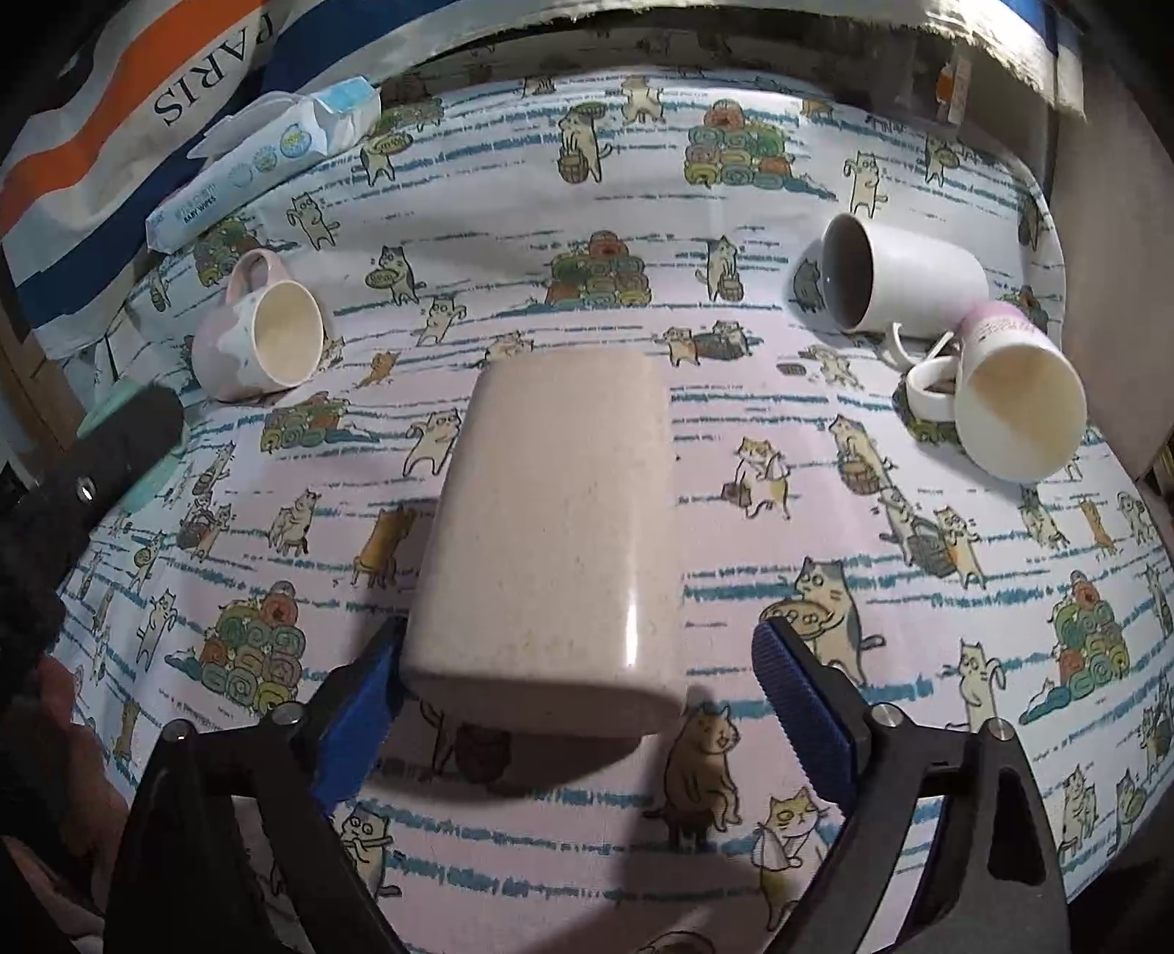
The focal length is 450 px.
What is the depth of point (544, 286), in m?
0.301
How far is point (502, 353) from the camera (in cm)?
26.8
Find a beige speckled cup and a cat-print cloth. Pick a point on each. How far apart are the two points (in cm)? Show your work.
Beige speckled cup: pixel (544, 621), depth ≈ 8.4 cm
Cat-print cloth: pixel (654, 213), depth ≈ 25.4 cm
Difference across the image ≈ 21.6 cm
Depth difference = 25.4 − 8.4 = 17.0 cm
Total distance = √(difference across the image² + depth difference²) = √(21.6² + 17.0²) = 27.5 cm
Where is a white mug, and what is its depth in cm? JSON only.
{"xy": [254, 346], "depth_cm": 23.0}
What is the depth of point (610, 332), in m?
0.270
